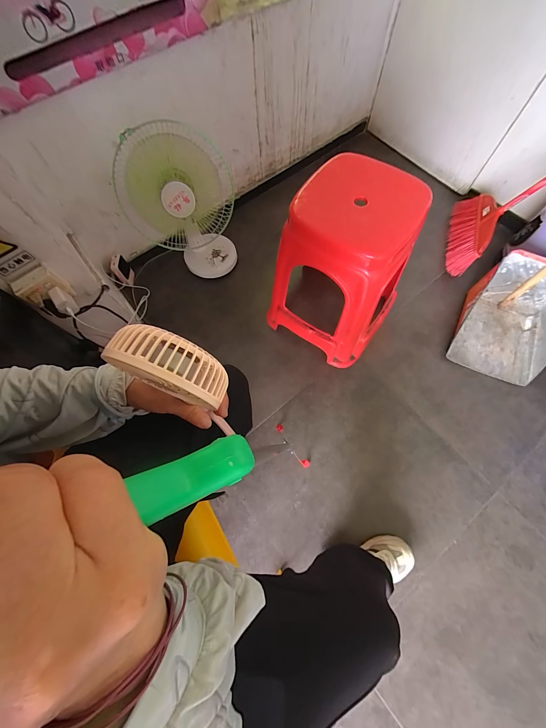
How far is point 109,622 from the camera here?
0.073 metres

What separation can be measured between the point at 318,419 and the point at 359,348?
27.2cm

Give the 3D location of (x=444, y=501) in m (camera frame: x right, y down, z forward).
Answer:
(0.505, 0.405, 0.802)

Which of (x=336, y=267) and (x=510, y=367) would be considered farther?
(x=510, y=367)

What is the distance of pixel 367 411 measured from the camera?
89.9 cm

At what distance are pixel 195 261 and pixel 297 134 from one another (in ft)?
2.336

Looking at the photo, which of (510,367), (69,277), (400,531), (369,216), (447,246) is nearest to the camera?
(369,216)

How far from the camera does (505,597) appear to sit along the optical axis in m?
0.729

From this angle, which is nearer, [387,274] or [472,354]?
[387,274]

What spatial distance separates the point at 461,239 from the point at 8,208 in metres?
1.375

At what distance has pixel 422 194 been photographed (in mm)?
590

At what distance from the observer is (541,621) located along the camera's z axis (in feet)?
2.309

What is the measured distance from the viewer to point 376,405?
2.968 ft

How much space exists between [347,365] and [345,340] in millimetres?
142

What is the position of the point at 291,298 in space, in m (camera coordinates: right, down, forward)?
(0.079, -0.272, 1.137)

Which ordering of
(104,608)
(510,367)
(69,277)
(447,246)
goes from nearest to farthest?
(104,608) → (69,277) → (510,367) → (447,246)

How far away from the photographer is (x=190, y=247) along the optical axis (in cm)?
96.5

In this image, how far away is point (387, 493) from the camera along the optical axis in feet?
2.655

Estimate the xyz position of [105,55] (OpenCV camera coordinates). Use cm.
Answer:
(-38.6, -71.1, 62.8)

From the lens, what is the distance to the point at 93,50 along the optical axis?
0.612 meters

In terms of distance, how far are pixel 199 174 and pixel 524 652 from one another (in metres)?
1.618

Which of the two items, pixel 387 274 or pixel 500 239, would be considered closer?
pixel 387 274

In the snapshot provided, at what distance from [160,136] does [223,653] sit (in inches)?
40.33
